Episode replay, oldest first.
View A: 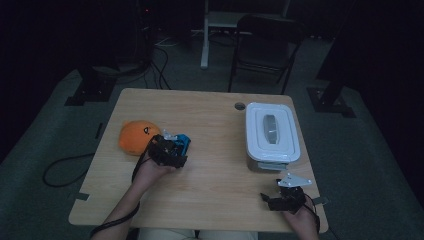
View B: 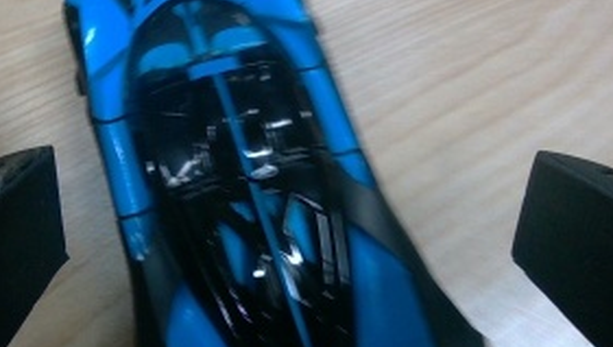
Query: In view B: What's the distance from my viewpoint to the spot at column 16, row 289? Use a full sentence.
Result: In camera coordinates, the spot at column 16, row 289 has a depth of 70mm.
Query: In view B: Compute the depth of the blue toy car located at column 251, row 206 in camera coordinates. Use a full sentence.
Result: Along the camera's viewing axis, the blue toy car located at column 251, row 206 is 102mm out.
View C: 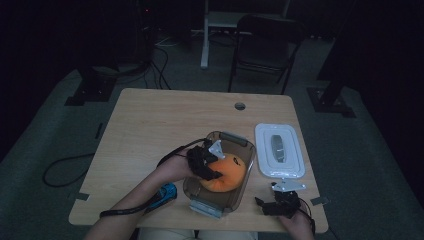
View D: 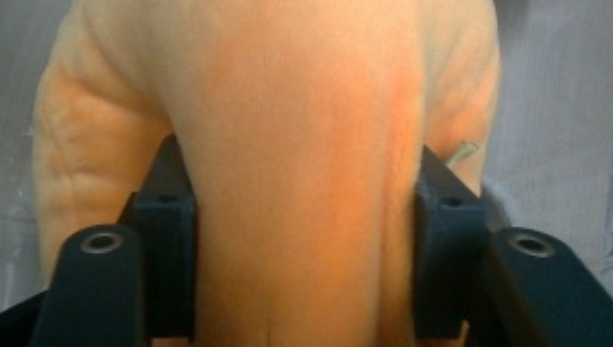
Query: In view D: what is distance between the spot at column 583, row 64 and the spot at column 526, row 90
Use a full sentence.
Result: The distance separating the spot at column 583, row 64 and the spot at column 526, row 90 is roughly 32mm.
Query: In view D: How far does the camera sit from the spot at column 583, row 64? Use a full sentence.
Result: Looking through the camera, the spot at column 583, row 64 is about 241mm away.
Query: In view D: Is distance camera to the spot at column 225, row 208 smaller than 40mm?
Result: no
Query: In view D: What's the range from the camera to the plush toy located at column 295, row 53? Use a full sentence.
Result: Along the camera's viewing axis, the plush toy located at column 295, row 53 is 76mm out.
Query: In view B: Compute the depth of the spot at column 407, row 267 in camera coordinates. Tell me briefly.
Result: The depth of the spot at column 407, row 267 is 102mm.
